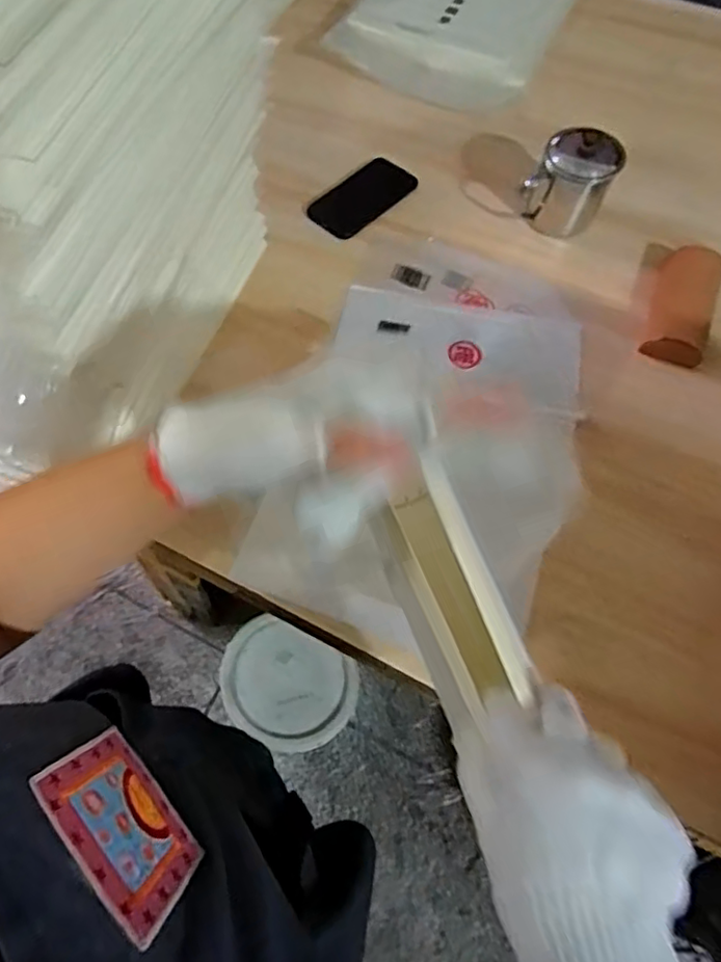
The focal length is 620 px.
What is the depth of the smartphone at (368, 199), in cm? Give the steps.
Edges: (321, 228), (403, 168)
Real span across the view ~ 13.7 cm
Span in pixels = sqrt((403 - 321)**2 + (228 - 168)**2) = 102 px
Distance = focal length * real span / span in pixels = 620 * 13.7 / 102 = 83.3 cm
